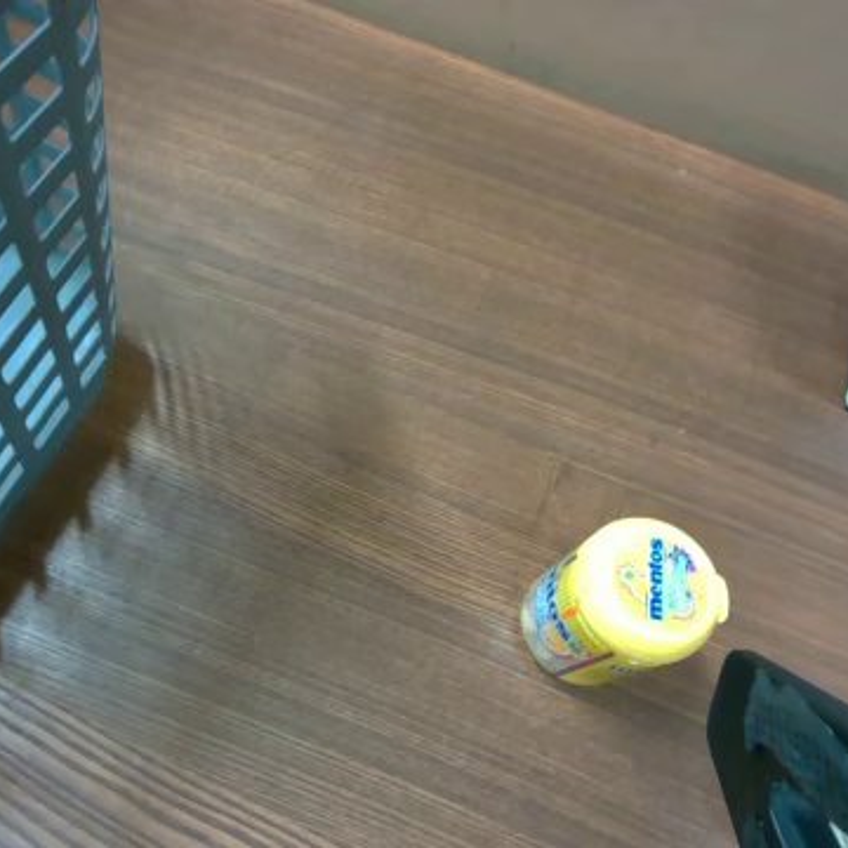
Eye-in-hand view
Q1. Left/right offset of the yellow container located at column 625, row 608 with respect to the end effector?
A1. Right 112 mm

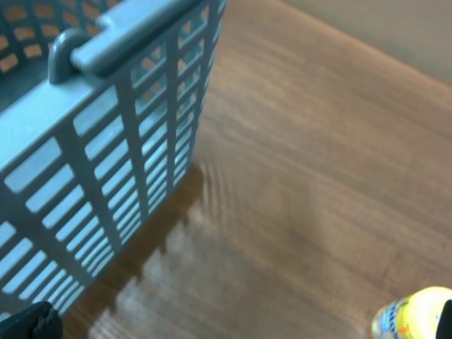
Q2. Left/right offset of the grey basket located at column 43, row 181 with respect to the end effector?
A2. Left 91 mm

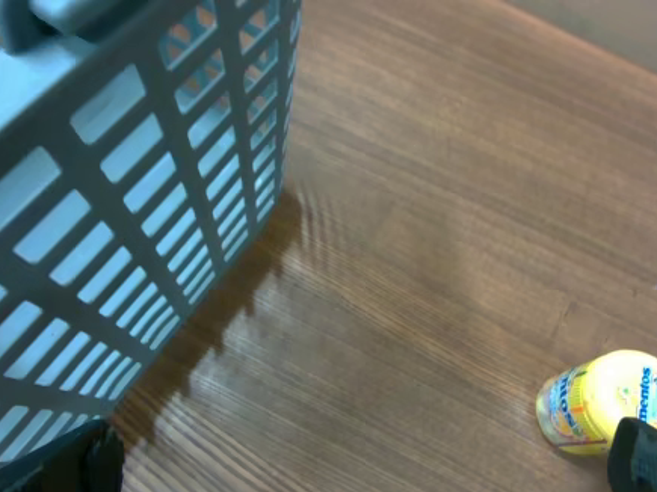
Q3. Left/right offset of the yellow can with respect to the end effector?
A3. Right 146 mm

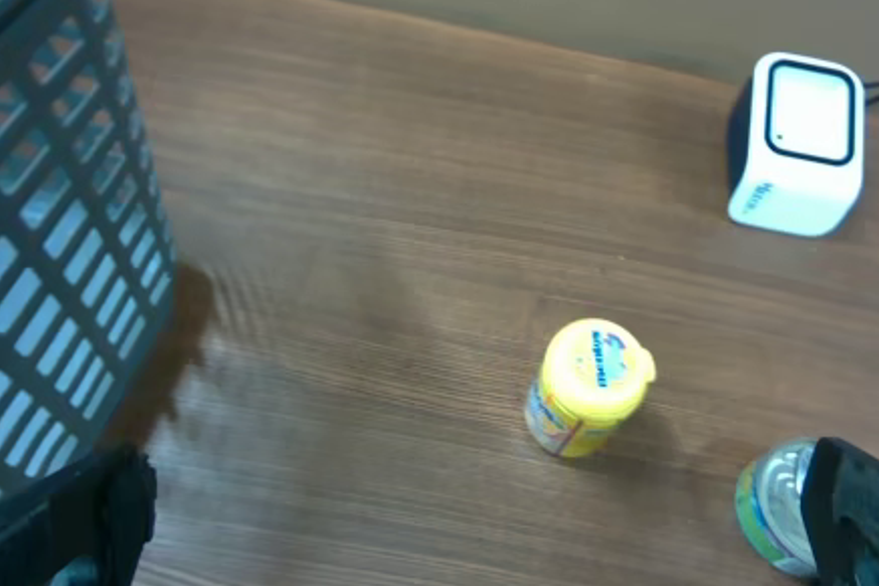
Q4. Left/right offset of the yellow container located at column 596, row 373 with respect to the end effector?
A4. Right 62 mm

